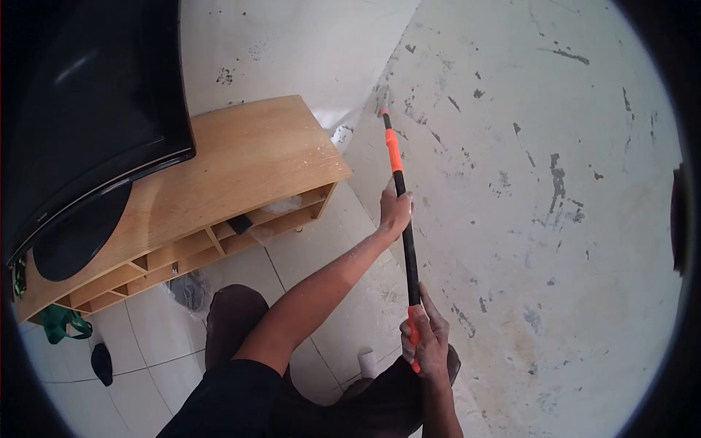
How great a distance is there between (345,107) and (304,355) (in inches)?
32.24

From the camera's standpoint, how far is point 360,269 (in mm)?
370

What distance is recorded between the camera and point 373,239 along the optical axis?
394mm

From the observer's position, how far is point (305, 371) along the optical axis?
0.59 metres

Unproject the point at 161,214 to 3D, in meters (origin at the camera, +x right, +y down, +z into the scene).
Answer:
(-0.339, -0.010, 0.308)

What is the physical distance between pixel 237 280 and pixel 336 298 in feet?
1.35

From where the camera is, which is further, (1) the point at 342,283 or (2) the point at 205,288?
(2) the point at 205,288

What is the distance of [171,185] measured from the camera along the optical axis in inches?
13.15

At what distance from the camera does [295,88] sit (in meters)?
0.54

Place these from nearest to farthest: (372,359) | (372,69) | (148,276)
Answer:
(148,276), (372,69), (372,359)

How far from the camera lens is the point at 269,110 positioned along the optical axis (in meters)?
0.49

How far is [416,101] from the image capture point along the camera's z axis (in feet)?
1.82

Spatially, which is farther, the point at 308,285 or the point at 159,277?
the point at 159,277

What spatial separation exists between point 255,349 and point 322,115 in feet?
2.22

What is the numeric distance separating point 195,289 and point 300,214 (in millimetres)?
395

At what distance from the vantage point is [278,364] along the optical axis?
0.764 feet

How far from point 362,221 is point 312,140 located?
48.9cm

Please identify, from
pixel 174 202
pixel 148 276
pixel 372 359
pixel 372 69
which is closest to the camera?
pixel 174 202

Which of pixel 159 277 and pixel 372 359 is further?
pixel 372 359

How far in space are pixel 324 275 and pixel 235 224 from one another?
25.5 cm

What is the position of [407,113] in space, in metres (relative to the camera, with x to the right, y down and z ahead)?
(0.181, -0.316, 0.595)

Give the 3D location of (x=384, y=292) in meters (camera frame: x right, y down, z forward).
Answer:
(0.143, 0.272, 0.798)

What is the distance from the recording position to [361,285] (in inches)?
30.79
